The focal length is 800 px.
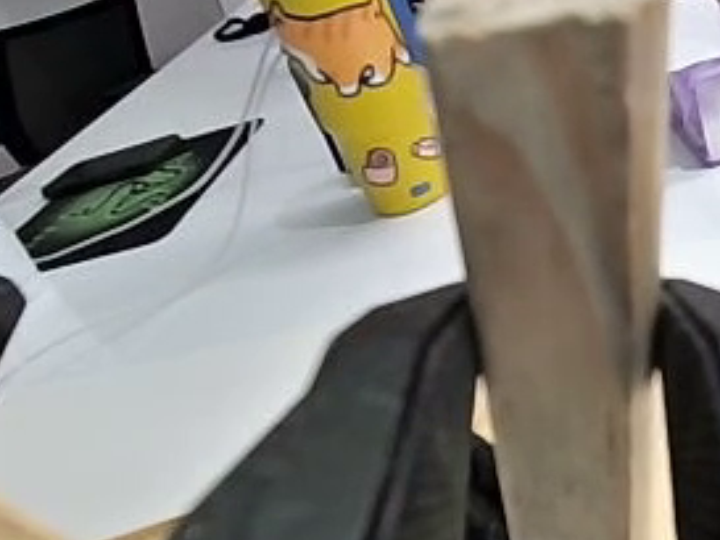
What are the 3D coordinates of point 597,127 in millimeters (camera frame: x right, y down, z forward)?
(23, -14, 74)

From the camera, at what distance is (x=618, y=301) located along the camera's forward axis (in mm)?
84

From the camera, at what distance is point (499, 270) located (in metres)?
0.087

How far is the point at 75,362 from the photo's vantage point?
630 millimetres

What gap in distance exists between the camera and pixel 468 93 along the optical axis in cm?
7.7

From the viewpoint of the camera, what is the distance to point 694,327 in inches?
3.08

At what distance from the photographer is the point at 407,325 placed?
3.34 inches

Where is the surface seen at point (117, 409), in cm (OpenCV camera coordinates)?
(-14.4, 8.7, 54.3)

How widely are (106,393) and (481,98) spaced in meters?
0.530

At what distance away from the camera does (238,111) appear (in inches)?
41.76

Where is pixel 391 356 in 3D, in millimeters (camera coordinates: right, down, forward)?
(3, 8, 79)

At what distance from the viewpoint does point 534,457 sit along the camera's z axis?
10.1cm

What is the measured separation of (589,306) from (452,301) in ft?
0.051

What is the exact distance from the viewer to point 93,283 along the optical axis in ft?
2.488
